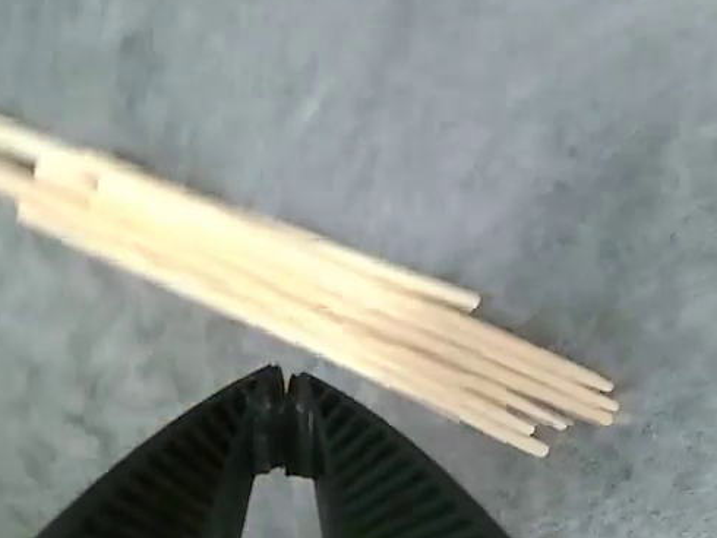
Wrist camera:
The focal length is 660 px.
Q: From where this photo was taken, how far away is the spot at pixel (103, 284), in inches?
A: 7.9
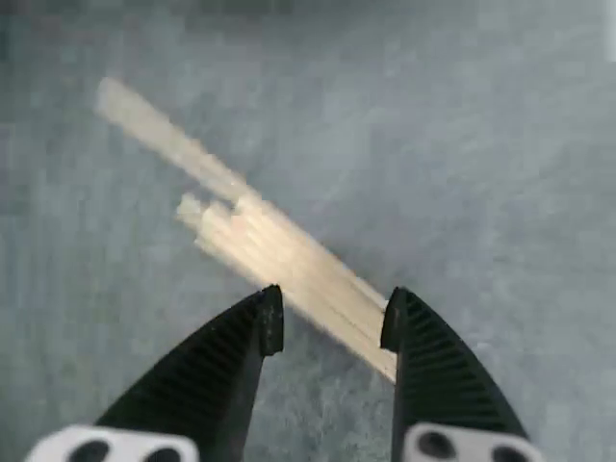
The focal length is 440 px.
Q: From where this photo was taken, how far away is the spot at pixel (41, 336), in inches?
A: 8.0
